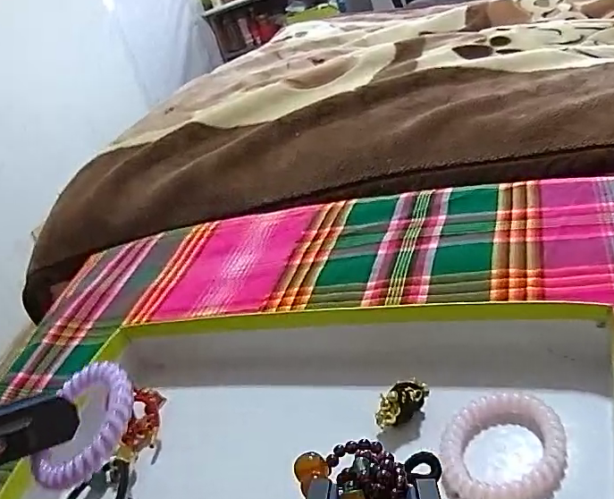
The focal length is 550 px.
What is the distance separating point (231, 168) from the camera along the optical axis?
0.80 metres

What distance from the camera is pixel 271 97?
0.96 metres

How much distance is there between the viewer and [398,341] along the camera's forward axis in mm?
255

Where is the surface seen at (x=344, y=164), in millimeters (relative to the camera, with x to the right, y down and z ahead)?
(49, -115, 738)

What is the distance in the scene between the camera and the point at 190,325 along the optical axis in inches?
12.05

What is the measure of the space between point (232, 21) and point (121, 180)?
2.10m

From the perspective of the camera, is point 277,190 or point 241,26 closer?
point 277,190

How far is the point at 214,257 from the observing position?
443 mm

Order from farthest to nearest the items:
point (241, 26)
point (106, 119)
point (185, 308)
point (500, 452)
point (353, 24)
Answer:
point (241, 26) → point (106, 119) → point (353, 24) → point (185, 308) → point (500, 452)

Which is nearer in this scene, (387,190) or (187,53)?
(387,190)

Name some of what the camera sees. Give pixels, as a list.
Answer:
- pink bracelet (503, 458)

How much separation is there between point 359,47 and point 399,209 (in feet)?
3.23

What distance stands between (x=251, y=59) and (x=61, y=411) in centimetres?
128.4

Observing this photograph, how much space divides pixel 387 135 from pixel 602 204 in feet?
1.44

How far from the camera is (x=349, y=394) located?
0.839 feet

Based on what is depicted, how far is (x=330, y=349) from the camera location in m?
0.27

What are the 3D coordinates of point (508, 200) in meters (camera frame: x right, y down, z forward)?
(0.141, -0.038, 0.371)

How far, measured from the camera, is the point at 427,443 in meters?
0.21
